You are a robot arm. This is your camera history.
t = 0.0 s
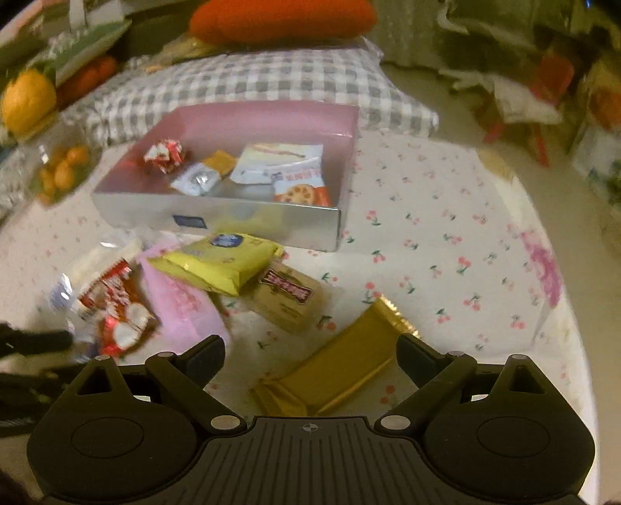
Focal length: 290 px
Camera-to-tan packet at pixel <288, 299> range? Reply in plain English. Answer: From the lens, the tan packet at pixel <288, 299> is about 186 millimetres away.
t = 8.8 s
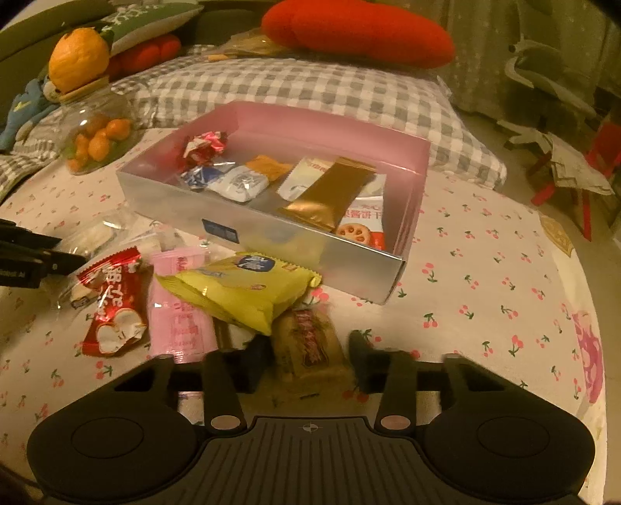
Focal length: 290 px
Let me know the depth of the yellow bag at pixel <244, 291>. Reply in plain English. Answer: From where the picture was taken, the yellow bag at pixel <244, 291> is about 135 millimetres away.
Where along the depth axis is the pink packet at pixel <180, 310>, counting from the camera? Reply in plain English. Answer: Looking through the camera, the pink packet at pixel <180, 310> is about 150 millimetres away.
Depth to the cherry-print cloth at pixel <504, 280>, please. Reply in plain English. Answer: The camera sees the cherry-print cloth at pixel <504, 280> at a depth of 212 millimetres.
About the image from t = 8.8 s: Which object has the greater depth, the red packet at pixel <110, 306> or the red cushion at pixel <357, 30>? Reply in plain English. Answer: Of the two, the red packet at pixel <110, 306> and the red cushion at pixel <357, 30>, the farther is the red cushion.
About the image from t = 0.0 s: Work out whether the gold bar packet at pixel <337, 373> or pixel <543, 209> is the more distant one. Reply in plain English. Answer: Between the gold bar packet at pixel <337, 373> and pixel <543, 209>, the greater distance from the camera belongs to pixel <543, 209>.
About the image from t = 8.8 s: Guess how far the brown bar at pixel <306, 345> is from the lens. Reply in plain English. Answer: The distance from the camera to the brown bar at pixel <306, 345> comes out to 149 millimetres.
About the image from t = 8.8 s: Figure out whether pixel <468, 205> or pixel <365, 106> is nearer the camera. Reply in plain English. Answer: Between pixel <468, 205> and pixel <365, 106>, the nearer to the camera turns out to be pixel <468, 205>.
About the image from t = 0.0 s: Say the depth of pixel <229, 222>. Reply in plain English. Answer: The picture puts pixel <229, 222> at a depth of 227 millimetres.
